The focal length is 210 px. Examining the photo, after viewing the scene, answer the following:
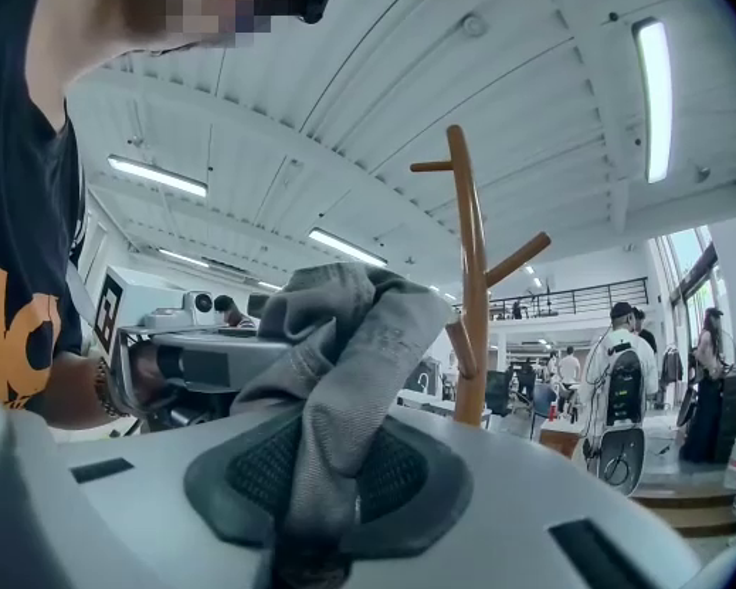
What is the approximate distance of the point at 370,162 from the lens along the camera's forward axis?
216.3 centimetres

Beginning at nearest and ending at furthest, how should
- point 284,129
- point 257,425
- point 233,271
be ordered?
point 257,425, point 284,129, point 233,271

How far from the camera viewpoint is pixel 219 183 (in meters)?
2.28

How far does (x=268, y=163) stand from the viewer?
6.796ft

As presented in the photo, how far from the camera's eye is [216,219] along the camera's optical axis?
2935 millimetres

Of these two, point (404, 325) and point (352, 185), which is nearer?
point (404, 325)

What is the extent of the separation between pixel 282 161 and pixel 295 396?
2653mm

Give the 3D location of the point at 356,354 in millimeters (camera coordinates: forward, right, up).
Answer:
(94, -5, -27)

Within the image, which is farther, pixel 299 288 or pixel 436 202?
pixel 436 202

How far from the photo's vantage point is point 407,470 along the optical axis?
67mm

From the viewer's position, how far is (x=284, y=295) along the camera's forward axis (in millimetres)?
106

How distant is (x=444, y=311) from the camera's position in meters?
0.11

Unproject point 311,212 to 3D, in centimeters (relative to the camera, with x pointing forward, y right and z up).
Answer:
(296.6, -82.6, 123.4)

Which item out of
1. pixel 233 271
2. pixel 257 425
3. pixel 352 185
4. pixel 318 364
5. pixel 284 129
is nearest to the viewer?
pixel 257 425

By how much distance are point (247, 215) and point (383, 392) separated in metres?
3.80

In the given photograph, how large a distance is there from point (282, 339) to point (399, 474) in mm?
84

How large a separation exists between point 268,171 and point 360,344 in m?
2.83

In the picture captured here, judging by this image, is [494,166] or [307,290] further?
[494,166]

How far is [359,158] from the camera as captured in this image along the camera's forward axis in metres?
2.10

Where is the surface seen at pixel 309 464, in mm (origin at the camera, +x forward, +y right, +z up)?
(75, -23, -74)

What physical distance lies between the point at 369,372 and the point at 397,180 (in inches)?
108.14

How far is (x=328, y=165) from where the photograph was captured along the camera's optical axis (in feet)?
6.66

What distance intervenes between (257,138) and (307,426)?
2.37 metres
